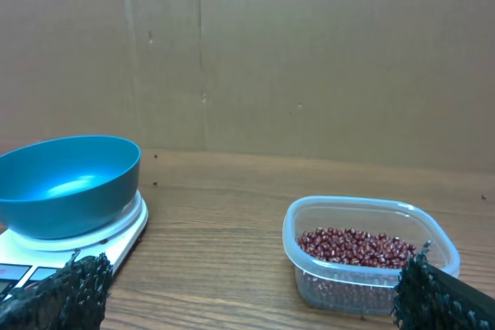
Operator: Distance the end effector must still advance to come level with the white scale at (18, 259)? Give it in m. Leave out the unit.
Robot: 0.167
Operator: Does the white scale at (18, 259) appear on the right-hand side relative to the gripper?
Robot: no
Operator: Quick one: lateral offset from the jaws to the blue bowl at (55, 188)? Give it in m.
Robot: 0.273 left
Operator: Distance from the jaw tips to the blue bowl at (55, 188) along the approach axis? Give it in m. Leave out the unit.
Robot: 0.272
